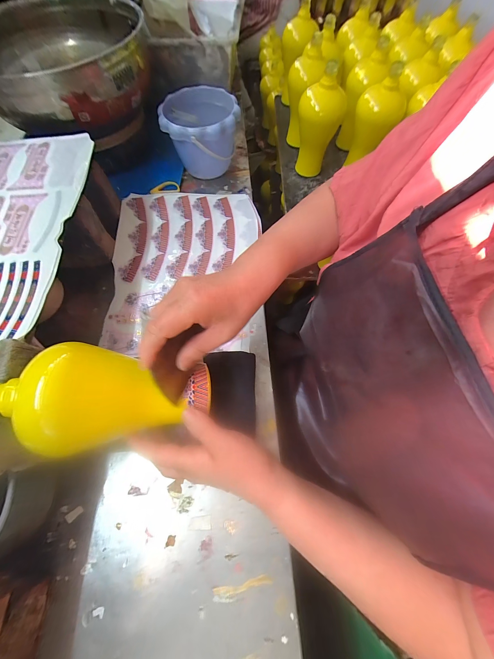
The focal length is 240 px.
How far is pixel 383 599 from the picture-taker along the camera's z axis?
0.676 feet

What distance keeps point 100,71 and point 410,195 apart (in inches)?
19.63

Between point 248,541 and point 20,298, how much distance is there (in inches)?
15.68

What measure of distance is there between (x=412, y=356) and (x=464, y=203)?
0.356ft

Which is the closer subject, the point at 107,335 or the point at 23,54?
the point at 107,335

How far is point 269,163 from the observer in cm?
107.6

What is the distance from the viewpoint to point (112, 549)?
29.6 cm

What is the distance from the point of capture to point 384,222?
21.6 centimetres

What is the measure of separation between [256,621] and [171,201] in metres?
0.674

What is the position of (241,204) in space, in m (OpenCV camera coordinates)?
(-0.013, -0.272, 0.527)

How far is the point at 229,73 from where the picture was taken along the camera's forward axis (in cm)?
63.8

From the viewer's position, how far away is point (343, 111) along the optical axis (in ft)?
1.783

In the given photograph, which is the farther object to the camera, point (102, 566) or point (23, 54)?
point (23, 54)

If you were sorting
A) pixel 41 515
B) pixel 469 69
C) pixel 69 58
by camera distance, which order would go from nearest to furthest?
pixel 469 69 < pixel 41 515 < pixel 69 58

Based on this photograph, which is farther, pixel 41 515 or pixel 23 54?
pixel 23 54

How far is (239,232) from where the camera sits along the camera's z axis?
19.32 inches

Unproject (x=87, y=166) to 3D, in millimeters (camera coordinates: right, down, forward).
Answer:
(-249, -254, 376)

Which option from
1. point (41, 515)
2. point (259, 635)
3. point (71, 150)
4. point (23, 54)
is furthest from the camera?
point (23, 54)

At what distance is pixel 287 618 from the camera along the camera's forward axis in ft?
0.886

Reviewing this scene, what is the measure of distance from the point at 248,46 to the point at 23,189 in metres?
2.224

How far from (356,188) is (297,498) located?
0.336 m

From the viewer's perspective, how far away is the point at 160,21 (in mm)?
516

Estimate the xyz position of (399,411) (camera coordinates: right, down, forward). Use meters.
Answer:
(0.116, 0.062, 0.184)
